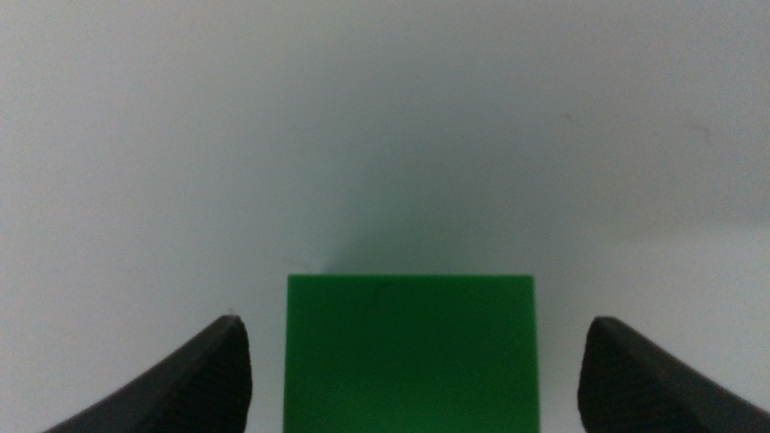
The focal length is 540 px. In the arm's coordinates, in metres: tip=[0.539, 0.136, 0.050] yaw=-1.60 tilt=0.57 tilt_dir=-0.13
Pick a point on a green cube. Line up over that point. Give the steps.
Green cube: pixel (410, 353)
Where the gripper would land: (410, 366)
Error right in the picture ~ -0.001 m
Error up in the picture ~ 0.003 m
Picture right, in the arm's axes = (cos(yaw), sin(yaw)) = (cos(-1.60), sin(-1.60)) = (-0.029, -1.000)
Picture up, in the arm's axes = (-sin(yaw), cos(yaw)) = (1.000, -0.029)
Move = error right * picture right + error up * picture up = -0.001 * (-0.029, -1.000) + 0.003 * (1.000, -0.029) = (0.003, 0.001) m
New position = tip + move = (0.539, 0.136) + (0.003, 0.001) = (0.542, 0.137) m
Distance to move = sqrt(0.003**2 + 0.001**2) = 0.003 m
Lined up to begin with (within 0.02 m)? 0.003 < 0.02, so yes
